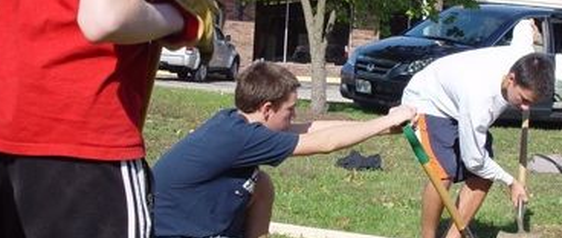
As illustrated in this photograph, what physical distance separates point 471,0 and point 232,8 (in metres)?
13.9

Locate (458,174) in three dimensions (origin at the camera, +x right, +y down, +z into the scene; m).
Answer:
(0.97, 0.31, 5.41)

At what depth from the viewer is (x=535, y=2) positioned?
1141 inches

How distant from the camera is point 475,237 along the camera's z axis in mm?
6302

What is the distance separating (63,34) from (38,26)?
6cm

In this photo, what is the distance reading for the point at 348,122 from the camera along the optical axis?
3.72 m

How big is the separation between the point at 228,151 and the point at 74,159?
75.1 inches

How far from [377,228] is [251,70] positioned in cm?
245

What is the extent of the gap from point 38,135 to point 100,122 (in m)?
0.12

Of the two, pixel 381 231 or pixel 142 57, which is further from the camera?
pixel 381 231

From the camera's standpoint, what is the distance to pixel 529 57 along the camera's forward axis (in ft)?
16.0

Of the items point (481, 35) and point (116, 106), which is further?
point (481, 35)

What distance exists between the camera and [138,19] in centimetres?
193

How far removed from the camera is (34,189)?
6.76 feet

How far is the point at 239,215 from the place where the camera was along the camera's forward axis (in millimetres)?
4249

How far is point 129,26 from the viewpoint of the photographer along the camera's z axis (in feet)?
6.28

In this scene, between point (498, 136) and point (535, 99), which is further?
point (498, 136)

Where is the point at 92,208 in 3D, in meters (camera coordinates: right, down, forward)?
(-0.38, 0.18, 2.05)

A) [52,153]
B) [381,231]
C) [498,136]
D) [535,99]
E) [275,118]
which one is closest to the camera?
[52,153]

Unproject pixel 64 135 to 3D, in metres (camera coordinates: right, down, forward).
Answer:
(-0.43, 0.03, 2.01)

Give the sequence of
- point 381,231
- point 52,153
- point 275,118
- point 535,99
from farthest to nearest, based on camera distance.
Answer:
point 381,231
point 535,99
point 275,118
point 52,153

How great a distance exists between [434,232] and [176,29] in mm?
3548

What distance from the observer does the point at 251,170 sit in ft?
13.3
